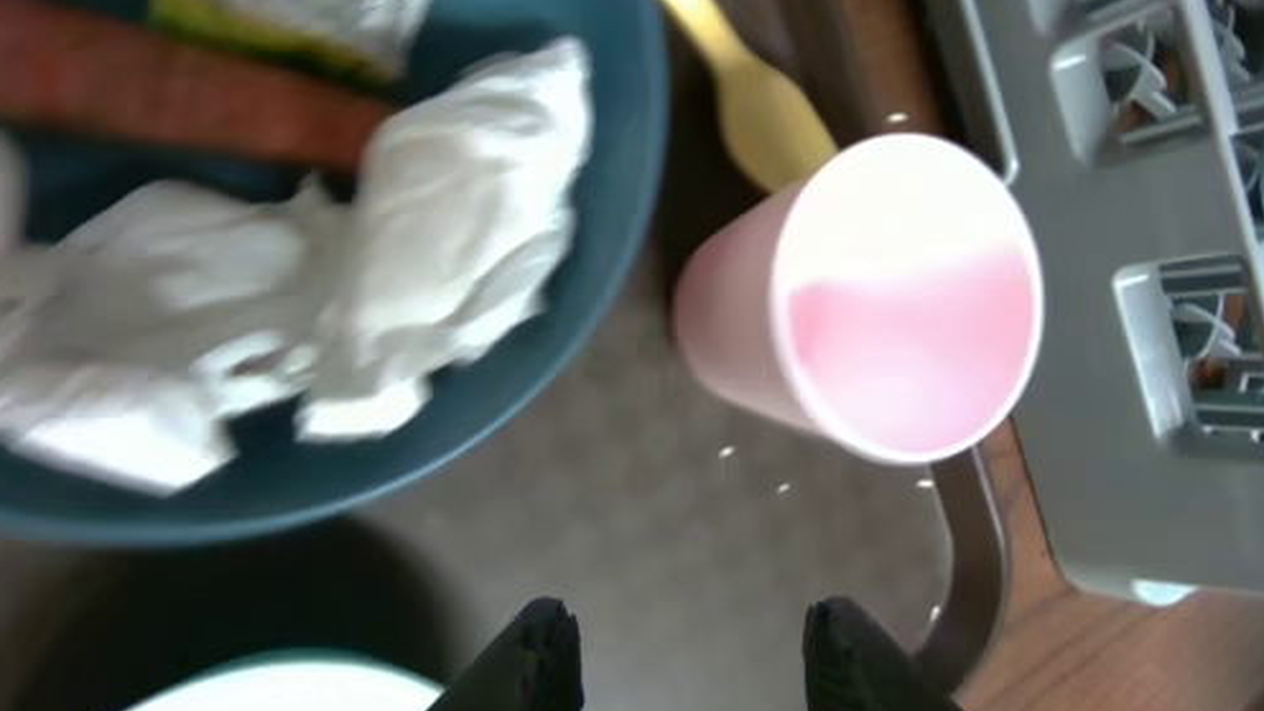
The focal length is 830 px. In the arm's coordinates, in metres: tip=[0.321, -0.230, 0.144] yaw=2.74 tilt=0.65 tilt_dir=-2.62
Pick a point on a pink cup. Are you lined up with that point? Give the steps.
Pink cup: at (857, 312)
Going straight down, the gripper lands at: (455, 492)
Gap right in the image ≈ 0.111 m
Gap up in the image ≈ 0.053 m
Image right, in the arm's axes = (cos(yaw), sin(yaw)) = (cos(2.74), sin(2.74)) = (-0.920, 0.391)
Image up, in the arm's axes = (-sin(yaw), cos(yaw)) = (-0.391, -0.920)
Move = gap right × image right + gap up × image up = 0.111 × (-0.920, 0.391) + 0.053 × (-0.391, -0.920) = (-0.123, -0.005) m
New position = tip + move = (0.321, -0.230) + (-0.123, -0.005) = (0.198, -0.235) m
Length of the move = √((-0.123)² + (-0.005)²) = 0.123 m
Lined up (within 0.02 m)? 0.123 ≥ 0.02, so no
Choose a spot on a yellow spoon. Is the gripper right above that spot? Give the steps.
Yellow spoon: at (775, 138)
Going straight down, the gripper lands at: (455, 492)
Gap right in the image ≈ 0.095 m
Gap up in the image ≈ 0.109 m
Image right, in the arm's axes = (cos(yaw), sin(yaw)) = (cos(2.74), sin(2.74)) = (-0.920, 0.391)
Image up, in the arm's axes = (-sin(yaw), cos(yaw)) = (-0.391, -0.920)
Move = gap right × image right + gap up × image up = 0.095 × (-0.920, 0.391) + 0.109 × (-0.391, -0.920) = (-0.130, -0.063) m
New position = tip + move = (0.321, -0.230) + (-0.130, -0.063) = (0.191, -0.293) m
Length of the move = √((-0.130)² + (-0.063)²) = 0.144 m
Lined up (within 0.02 m)? 0.144 ≥ 0.02, so no
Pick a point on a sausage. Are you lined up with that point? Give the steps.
Sausage: at (24, 62)
Going straight down, the gripper lands at: (455, 492)
Gap right in the image ≈ -0.095 m
Gap up in the image ≈ 0.096 m
Image right, in the arm's axes = (cos(yaw), sin(yaw)) = (cos(2.74), sin(2.74)) = (-0.920, 0.391)
Image up, in the arm's axes = (-sin(yaw), cos(yaw)) = (-0.391, -0.920)
Move = gap right × image right + gap up × image up = -0.095 × (-0.920, 0.391) + 0.096 × (-0.391, -0.920) = (0.050, -0.125) m
New position = tip + move = (0.321, -0.230) + (0.050, -0.125) = (0.371, -0.355) m
Length of the move = √(0.050² + (-0.125)²) = 0.135 m
Lined up (within 0.02 m)? 0.135 ≥ 0.02, so no
